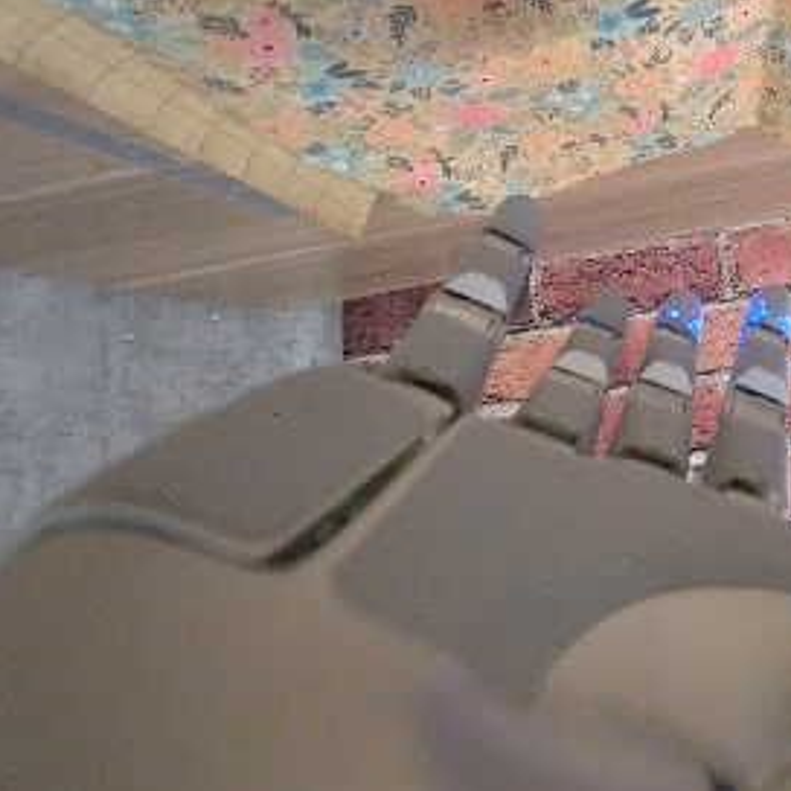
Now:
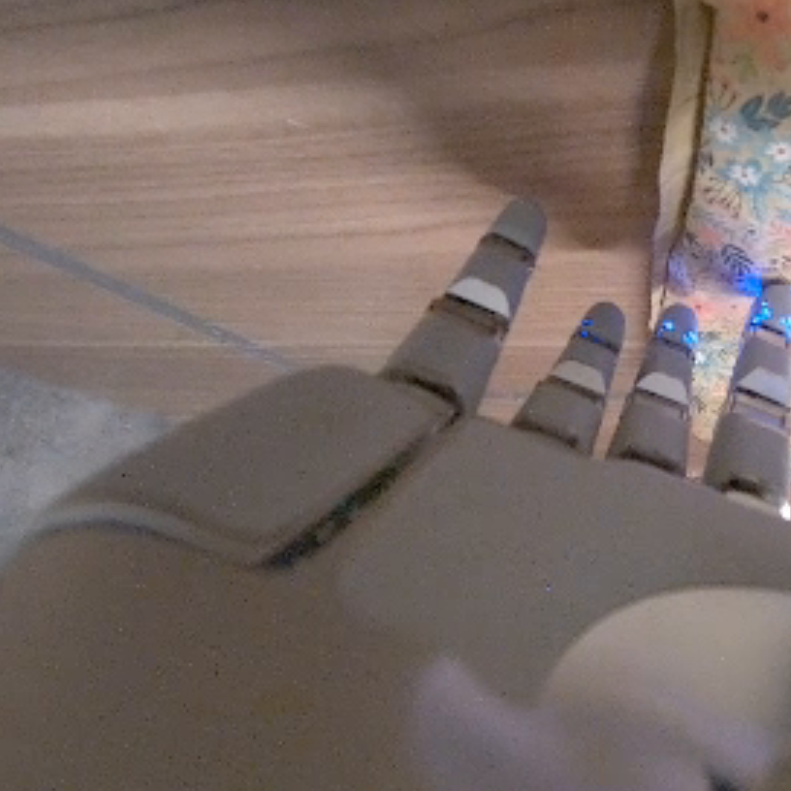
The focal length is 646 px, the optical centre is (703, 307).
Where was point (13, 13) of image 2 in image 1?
out of view
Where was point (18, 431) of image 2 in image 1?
out of view
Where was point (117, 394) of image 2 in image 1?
[49, 266]
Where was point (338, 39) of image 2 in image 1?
out of view
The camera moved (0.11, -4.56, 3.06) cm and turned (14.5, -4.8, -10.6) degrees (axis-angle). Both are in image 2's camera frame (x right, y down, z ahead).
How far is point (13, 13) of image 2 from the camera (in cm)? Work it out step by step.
In image 1: out of view, so can't triangulate
Estimated depth ~ 14.4 cm
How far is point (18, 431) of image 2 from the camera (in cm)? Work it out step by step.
In image 1: out of view, so can't triangulate
Estimated depth ~ 43.9 cm
